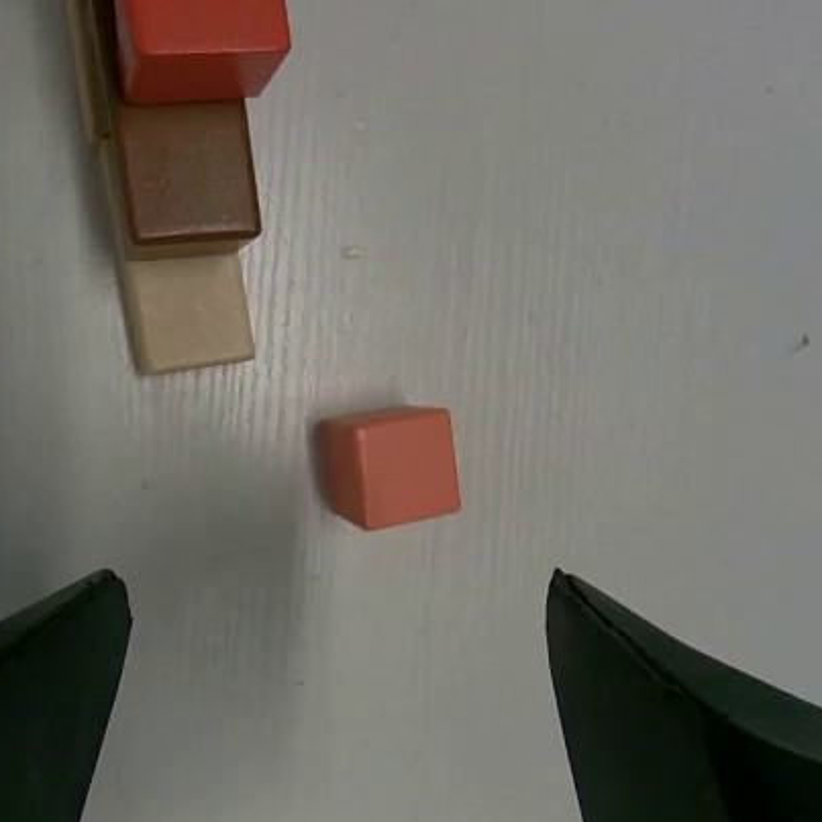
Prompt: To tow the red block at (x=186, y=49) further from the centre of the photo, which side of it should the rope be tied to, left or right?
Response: Left.

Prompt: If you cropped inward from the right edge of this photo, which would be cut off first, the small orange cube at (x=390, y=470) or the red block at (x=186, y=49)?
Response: The small orange cube.

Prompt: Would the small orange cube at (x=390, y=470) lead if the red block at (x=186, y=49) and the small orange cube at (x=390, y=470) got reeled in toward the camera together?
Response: No.

